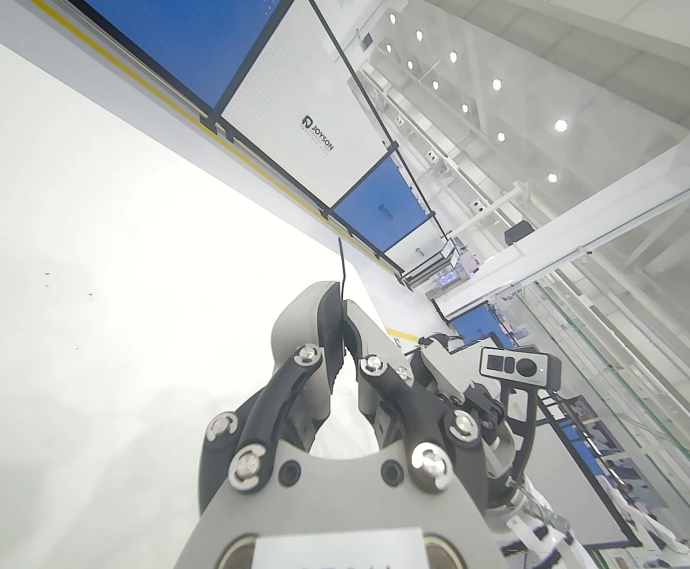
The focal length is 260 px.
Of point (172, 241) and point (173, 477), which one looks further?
point (172, 241)

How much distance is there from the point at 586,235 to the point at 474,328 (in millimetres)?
1763

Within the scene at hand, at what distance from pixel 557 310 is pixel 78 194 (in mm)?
5464

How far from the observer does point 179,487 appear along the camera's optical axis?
0.18 metres

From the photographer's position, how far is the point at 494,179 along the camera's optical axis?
4731 millimetres

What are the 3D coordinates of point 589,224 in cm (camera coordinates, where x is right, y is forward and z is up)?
(300.0, 286.2, 90.9)

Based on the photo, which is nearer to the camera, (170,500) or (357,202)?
(170,500)

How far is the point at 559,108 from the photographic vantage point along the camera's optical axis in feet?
10.71

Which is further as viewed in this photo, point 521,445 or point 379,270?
point 379,270

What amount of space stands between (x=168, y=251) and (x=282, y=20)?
2.01 metres

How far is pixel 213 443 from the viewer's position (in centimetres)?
7.2

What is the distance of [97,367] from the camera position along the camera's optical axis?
0.18m

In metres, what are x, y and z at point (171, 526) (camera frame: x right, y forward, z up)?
(-0.119, 0.165, -0.160)

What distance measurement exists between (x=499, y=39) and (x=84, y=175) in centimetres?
547.4

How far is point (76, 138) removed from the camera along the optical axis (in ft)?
0.88

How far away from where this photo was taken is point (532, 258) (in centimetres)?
325.9

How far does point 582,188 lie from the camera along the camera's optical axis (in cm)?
361.0
